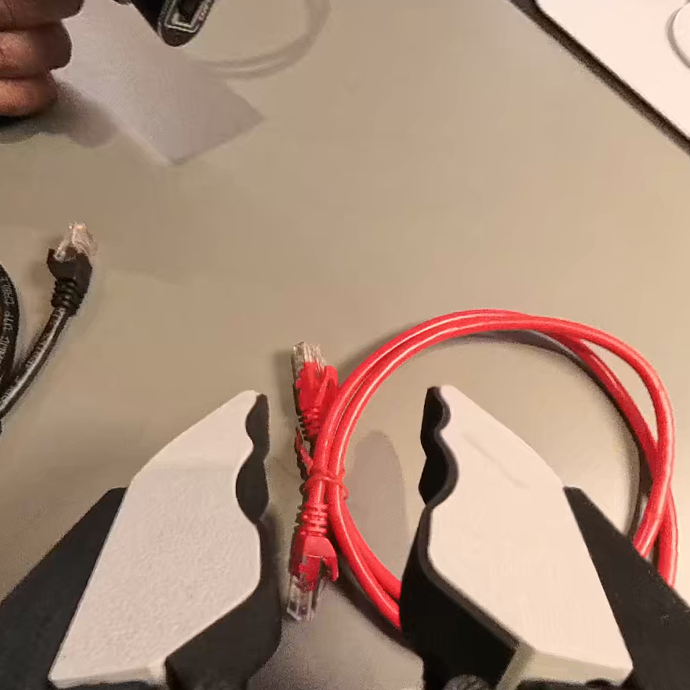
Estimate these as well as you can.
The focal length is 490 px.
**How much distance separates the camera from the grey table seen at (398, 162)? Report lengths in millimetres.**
272 millimetres, roughly.

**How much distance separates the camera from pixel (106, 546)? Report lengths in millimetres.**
75 millimetres, roughly.

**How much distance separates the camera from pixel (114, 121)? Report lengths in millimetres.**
270 millimetres, roughly.

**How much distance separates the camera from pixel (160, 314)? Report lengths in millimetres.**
216 millimetres, roughly.

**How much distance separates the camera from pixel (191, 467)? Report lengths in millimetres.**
95 millimetres, roughly.

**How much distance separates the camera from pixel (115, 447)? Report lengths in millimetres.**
185 millimetres, roughly.

